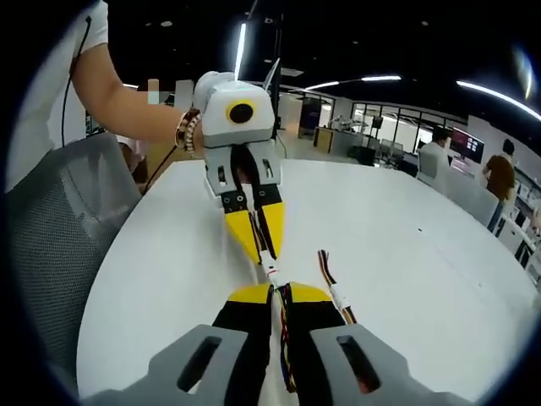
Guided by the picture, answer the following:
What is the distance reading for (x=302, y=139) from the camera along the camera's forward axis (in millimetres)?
5537

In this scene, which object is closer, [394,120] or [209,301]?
[209,301]

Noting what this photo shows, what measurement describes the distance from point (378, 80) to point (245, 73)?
13.326 feet

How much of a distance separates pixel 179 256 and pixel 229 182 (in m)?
0.121

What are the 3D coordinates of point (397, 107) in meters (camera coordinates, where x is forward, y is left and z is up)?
(4.302, -4.100, 3.291)

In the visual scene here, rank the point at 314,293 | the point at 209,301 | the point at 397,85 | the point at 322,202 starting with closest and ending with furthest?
the point at 314,293 → the point at 209,301 → the point at 322,202 → the point at 397,85

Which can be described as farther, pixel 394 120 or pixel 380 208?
pixel 394 120

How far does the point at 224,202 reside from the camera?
0.513 ft

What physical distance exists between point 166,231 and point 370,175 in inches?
27.68

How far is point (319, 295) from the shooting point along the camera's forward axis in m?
0.090

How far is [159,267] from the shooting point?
0.175 m

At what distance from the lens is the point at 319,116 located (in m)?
5.390

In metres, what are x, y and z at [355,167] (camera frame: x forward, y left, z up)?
(0.715, -0.348, 0.165)

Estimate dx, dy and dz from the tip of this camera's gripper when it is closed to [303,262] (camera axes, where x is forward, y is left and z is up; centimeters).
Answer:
(8.9, -2.4, -1.7)

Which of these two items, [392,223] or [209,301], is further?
[392,223]

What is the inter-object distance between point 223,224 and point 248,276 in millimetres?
108

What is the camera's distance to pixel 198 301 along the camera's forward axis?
14.9cm

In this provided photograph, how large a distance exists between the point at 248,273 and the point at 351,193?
35.8 cm

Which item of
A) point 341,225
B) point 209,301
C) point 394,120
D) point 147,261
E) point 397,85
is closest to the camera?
point 209,301

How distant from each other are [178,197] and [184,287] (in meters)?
0.224

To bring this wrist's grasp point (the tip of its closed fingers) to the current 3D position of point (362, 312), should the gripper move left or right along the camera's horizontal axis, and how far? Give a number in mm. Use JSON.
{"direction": "right", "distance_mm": 81}

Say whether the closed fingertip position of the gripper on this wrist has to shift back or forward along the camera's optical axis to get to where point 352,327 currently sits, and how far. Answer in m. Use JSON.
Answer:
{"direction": "back", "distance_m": 0.073}

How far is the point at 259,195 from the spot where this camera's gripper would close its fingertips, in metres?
0.078

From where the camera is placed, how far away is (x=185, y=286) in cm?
16.2

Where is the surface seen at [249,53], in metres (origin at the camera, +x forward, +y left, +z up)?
(3.261, 0.656, 3.833)

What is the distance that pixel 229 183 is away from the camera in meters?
0.168

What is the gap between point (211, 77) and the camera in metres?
0.148
